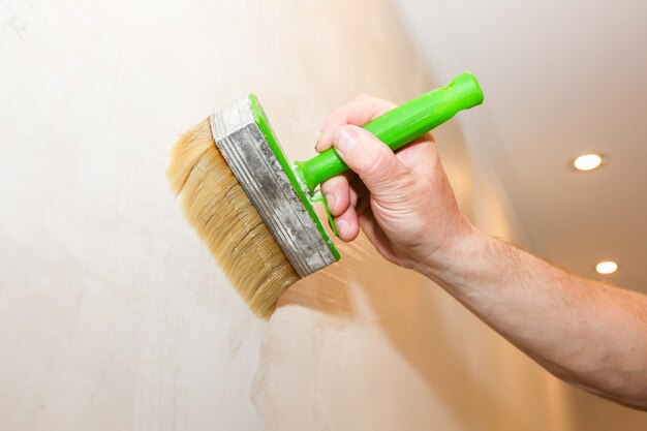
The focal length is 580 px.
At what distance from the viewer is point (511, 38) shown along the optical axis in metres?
1.43

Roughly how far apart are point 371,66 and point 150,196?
2.30ft

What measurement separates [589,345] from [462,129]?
101 centimetres

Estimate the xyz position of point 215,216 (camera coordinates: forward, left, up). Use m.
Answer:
(0.54, 0.10, 0.00)

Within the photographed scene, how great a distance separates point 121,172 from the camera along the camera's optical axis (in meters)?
0.45

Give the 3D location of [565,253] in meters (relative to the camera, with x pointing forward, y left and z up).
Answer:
(2.72, -1.13, -0.18)

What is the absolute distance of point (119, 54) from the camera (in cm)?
46

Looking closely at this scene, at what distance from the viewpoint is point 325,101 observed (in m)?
0.84

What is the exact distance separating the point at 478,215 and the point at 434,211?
1.12 meters

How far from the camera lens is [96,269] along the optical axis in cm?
41

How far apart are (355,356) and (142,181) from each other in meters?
0.43

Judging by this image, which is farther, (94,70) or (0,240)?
(94,70)

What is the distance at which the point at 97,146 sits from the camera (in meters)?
0.43

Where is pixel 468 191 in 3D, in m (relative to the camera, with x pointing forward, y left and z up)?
(1.59, -0.40, 0.07)

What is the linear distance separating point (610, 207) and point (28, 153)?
7.61 feet

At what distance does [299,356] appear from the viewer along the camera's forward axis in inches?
25.6

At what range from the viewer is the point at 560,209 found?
7.54ft

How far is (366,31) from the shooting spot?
1084 millimetres

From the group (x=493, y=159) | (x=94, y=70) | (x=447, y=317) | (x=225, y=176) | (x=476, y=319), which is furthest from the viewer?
(x=493, y=159)

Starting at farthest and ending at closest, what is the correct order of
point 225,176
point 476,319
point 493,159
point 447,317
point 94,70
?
1. point 493,159
2. point 476,319
3. point 447,317
4. point 225,176
5. point 94,70

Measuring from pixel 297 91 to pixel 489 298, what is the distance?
355mm

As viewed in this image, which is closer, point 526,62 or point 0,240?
point 0,240
